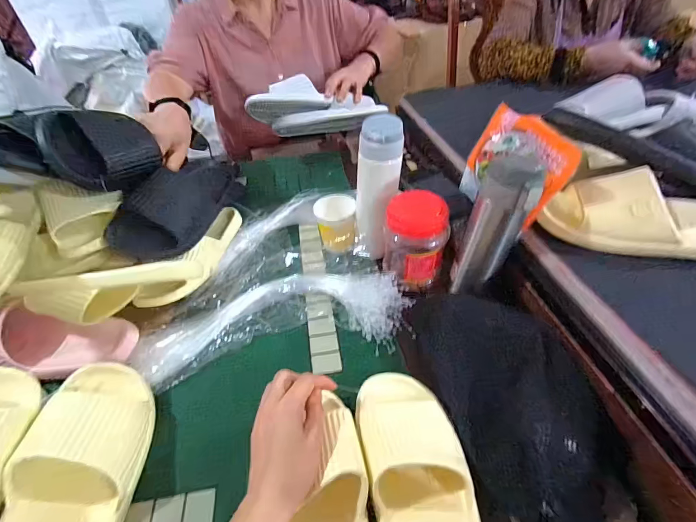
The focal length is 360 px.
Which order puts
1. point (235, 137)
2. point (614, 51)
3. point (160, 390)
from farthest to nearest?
point (235, 137) > point (614, 51) > point (160, 390)

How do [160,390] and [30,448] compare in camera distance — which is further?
[160,390]

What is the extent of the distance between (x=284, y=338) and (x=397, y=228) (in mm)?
228

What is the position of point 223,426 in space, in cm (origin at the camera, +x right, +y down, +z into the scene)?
(-14.8, 19.6, 42.4)

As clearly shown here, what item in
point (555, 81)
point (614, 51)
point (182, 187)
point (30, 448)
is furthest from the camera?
point (555, 81)

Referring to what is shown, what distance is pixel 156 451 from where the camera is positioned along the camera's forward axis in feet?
1.32

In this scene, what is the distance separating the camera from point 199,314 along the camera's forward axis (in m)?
0.52

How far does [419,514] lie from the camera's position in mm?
336

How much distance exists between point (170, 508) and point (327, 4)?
1.05 meters

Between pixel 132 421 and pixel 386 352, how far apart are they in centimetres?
30.8

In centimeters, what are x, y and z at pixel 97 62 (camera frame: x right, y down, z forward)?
(-138.4, -109.7, 197.5)

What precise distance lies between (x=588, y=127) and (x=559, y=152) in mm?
113

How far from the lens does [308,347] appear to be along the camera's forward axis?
0.50m

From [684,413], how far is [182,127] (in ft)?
2.34

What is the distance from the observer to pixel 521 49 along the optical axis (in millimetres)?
861

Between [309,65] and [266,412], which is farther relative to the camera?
[309,65]

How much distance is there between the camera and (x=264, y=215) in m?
0.71

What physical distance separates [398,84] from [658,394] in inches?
78.04

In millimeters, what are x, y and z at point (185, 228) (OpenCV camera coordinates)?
(-250, -50, 550)

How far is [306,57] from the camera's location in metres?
0.92

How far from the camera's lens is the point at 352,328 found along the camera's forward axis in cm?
49.7

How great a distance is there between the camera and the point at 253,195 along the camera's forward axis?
770mm
